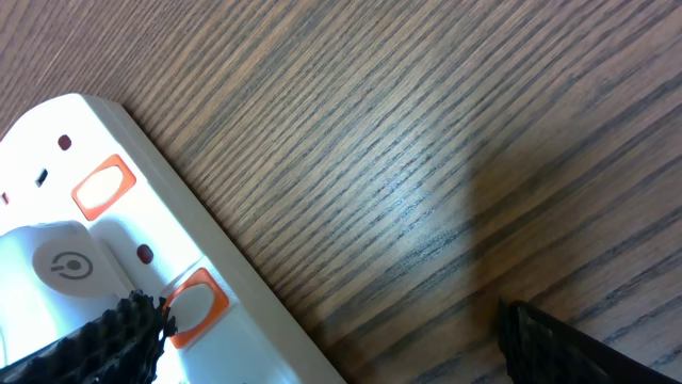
<question>If I'm looking through this camera, how far away is the orange switch at <192, 304>? Report lengths in meters.</question>
<answer>0.110</answer>
<question>If I'm looking through this camera, how far away is the spot at pixel <265, 97>? Report lengths in meters.</question>
<answer>0.127</answer>
<question>If I'm looking through this camera, how far away is the spot at pixel <189, 238>? Report lengths in meters.</question>
<answer>0.116</answer>
<question>If I'm looking through this camera, how far away is the spot at pixel <378, 33>? Report lengths in meters.</question>
<answer>0.112</answer>
<question>If I'm looking through this camera, how far away is the spot at pixel <622, 32>? Report lengths in meters.</question>
<answer>0.090</answer>
<question>If I'm looking through this camera, how far away is the spot at pixel <244, 168>? Report lengths in meters.</question>
<answer>0.130</answer>
<question>What's the as-the-crow-flies distance from the spot at pixel <587, 366> to the orange switch at <192, 304>? Report lengths in meters.</question>
<answer>0.104</answer>
